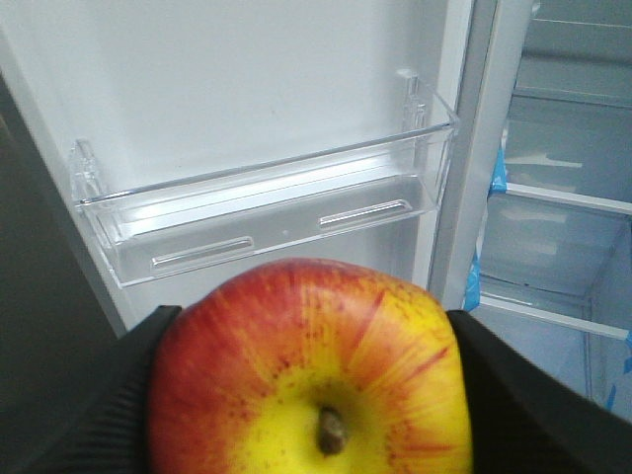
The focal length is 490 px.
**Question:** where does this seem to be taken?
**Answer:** it's in front of an open fridge.

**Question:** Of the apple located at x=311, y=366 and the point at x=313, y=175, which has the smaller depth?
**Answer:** In the depth comparison of the apple located at x=311, y=366 and the point at x=313, y=175, the closer one is the apple located at x=311, y=366.

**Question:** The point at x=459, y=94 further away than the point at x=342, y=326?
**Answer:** yep

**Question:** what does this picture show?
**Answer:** a round red and yellow fruit is held up close to the camera, with an open, mostly empty fridge behind it.

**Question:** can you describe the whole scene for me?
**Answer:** a shiny red and yellow fruit with a short brown stem fills the bottom middle, with dark gripper parts on both sides of it. behind it is a white fridge door with an empty clear plastic shelf. on the right you can see the inside of the fridge, with empty shelves and some bits of blue tape.

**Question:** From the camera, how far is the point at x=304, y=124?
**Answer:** The distance from the camera to the point at x=304, y=124 comes out to 39.1 centimeters.

